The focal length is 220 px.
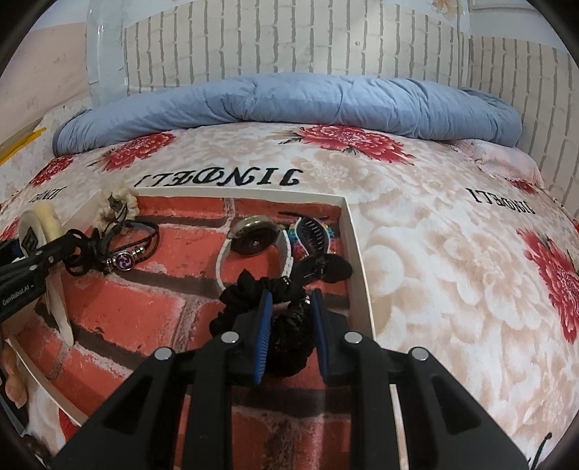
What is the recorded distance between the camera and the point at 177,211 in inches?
9.29

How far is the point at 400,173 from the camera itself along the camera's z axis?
1.072ft

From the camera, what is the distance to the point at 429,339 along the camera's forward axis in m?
0.13

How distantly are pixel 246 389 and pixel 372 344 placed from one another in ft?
0.28

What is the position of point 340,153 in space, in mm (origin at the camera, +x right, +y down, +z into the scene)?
(86, -144, 357)

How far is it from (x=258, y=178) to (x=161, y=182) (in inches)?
6.32

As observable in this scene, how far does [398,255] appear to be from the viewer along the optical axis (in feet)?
0.63

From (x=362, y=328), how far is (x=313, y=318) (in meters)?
0.05

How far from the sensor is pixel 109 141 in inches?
21.59

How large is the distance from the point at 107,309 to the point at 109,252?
56mm

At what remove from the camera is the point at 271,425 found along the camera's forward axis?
93mm

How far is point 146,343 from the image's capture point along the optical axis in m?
0.12

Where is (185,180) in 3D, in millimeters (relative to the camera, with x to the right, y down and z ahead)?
(-159, -86, 304)

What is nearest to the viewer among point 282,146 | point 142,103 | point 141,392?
point 141,392

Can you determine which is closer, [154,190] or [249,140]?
[154,190]

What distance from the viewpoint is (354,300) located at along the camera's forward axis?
148 mm

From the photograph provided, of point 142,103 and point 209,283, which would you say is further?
point 142,103
